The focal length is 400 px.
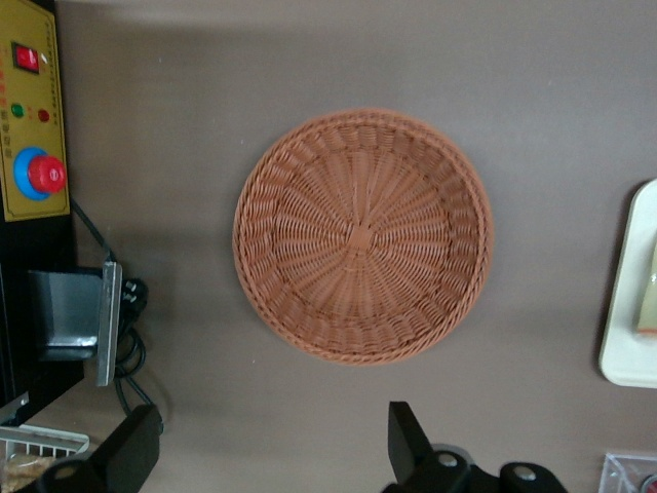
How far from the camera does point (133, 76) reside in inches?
19.06

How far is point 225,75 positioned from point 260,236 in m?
0.199

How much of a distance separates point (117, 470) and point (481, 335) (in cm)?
48.6

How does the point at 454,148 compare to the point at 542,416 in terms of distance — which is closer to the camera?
the point at 454,148

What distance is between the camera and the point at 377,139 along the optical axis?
454 mm

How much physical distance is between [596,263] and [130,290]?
0.588 m

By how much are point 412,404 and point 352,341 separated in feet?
0.448

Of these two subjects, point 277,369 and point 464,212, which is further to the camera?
point 277,369

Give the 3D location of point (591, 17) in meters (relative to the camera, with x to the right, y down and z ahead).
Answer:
(0.293, -0.263, 0.447)

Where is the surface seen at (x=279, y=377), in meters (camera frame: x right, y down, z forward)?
(-0.071, 0.172, 0.544)

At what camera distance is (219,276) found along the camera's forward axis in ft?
1.716

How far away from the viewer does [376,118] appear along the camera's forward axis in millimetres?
425

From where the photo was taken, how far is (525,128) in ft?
1.545

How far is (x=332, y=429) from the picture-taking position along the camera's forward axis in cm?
55.4

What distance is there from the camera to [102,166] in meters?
0.506

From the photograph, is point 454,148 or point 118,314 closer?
point 454,148

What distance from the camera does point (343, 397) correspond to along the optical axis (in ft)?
1.786

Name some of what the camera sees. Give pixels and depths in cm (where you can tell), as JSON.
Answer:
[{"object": "reddish-brown wicker basket", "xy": [361, 234], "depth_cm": 49.2}, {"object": "sandwich", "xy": [649, 298]}, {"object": "red button", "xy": [44, 116], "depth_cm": 46.1}]
